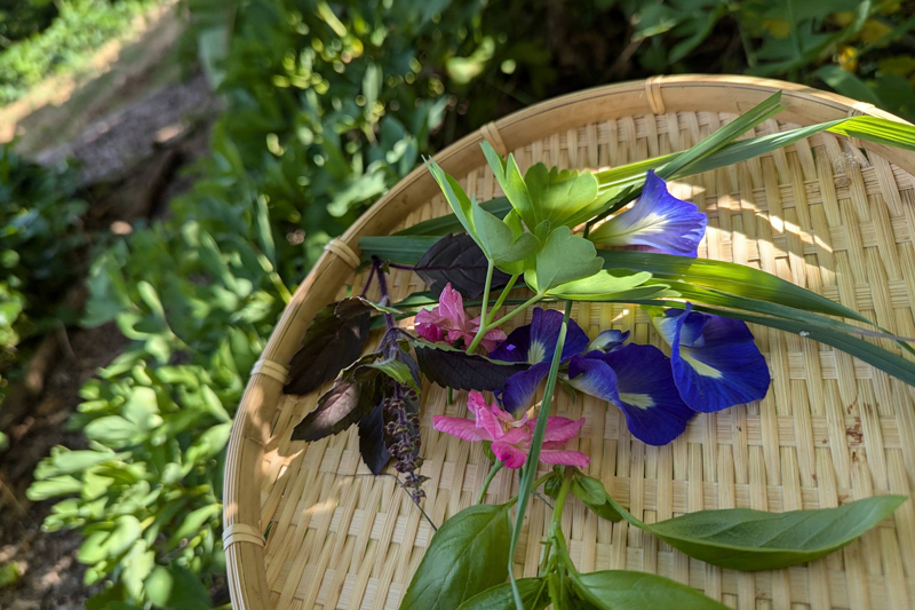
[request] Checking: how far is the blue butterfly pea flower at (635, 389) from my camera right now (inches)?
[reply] I'd say 10.7 inches.
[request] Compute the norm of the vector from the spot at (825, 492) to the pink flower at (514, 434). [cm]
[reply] About 9.2 centimetres, straight-line.
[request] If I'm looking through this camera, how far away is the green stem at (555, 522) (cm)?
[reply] Estimated at 25.1 centimetres.
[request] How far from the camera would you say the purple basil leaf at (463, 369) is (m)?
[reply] That's 0.281 metres.
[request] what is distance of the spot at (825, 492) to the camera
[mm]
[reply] 242 millimetres.
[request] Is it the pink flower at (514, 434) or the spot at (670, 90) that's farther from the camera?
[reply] Looks like the spot at (670, 90).
